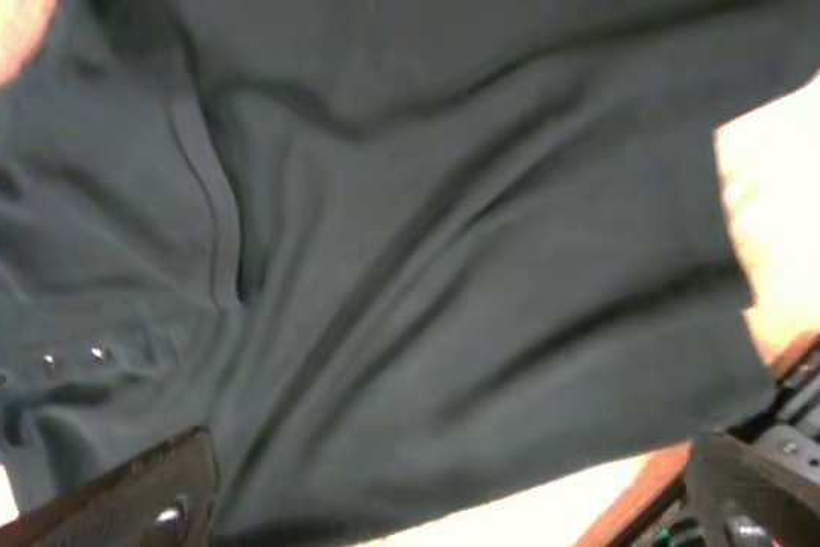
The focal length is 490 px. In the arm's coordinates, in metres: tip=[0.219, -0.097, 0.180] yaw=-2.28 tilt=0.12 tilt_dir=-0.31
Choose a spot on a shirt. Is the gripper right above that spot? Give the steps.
Shirt: pixel (436, 228)
Going straight down, the gripper lands at: (480, 228)
Error right in the picture ~ -0.024 m
Error up in the picture ~ -0.001 m
Picture right, in the arm's axes = (cos(yaw), sin(yaw)) = (cos(-2.28), sin(-2.28)) = (-0.651, -0.759)
Picture up, in the arm's axes = (-sin(yaw), cos(yaw)) = (0.759, -0.651)
Move = error right * picture right + error up * picture up = -0.024 * (-0.651, -0.759) + (-0.001) * (0.759, -0.651) = (0.015, 0.019) m
New position = tip + move = (0.219, -0.097) + (0.015, 0.019) = (0.234, -0.078) m
Length of the move = sqrt(0.015**2 + 0.019**2) = 0.024 m
Lined up (within 0.02 m)? 0.024 >= 0.02, so no
